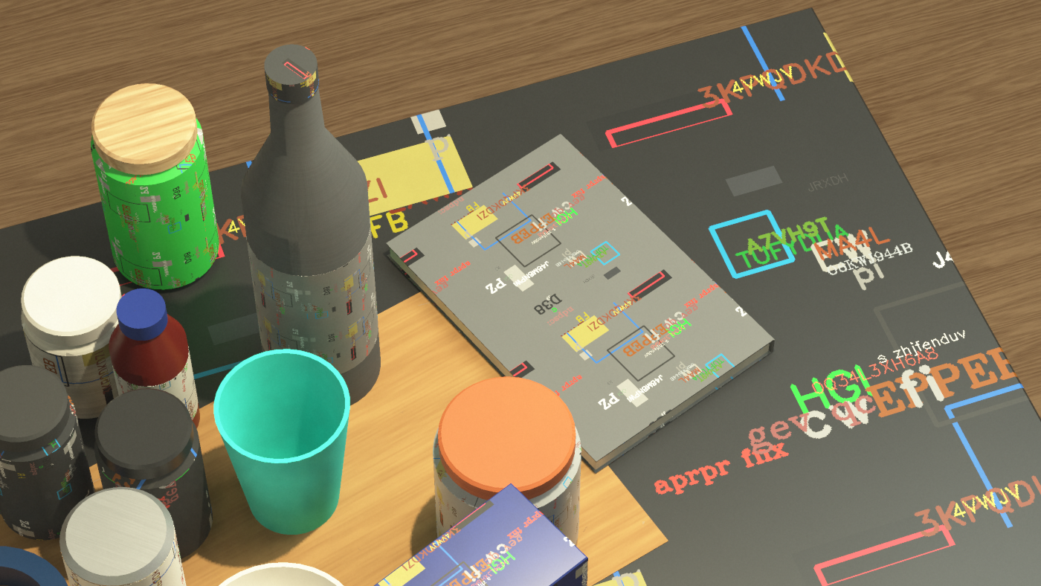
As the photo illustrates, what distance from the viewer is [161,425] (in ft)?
5.299

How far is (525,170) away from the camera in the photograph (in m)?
1.853

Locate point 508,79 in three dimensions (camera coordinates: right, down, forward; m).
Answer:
(-0.012, -0.224, 2.845)

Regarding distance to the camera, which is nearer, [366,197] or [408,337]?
[366,197]

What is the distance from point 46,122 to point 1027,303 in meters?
1.017

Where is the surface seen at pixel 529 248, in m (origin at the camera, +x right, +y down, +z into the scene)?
(0.006, -0.030, 1.814)

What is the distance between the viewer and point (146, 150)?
1.706 m

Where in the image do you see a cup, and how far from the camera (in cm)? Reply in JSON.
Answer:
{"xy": [285, 425], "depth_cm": 170.7}

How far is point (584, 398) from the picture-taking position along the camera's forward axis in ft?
5.722

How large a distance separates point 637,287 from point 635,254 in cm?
2.7

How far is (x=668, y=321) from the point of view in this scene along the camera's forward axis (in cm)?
177.9

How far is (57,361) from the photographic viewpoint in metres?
1.696

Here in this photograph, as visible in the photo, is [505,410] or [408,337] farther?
[408,337]

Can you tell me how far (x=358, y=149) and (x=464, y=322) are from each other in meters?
0.176

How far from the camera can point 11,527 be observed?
1695 mm

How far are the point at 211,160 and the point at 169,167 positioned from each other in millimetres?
1074

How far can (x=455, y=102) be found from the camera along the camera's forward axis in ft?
9.273

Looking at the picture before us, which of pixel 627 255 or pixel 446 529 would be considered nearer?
pixel 446 529
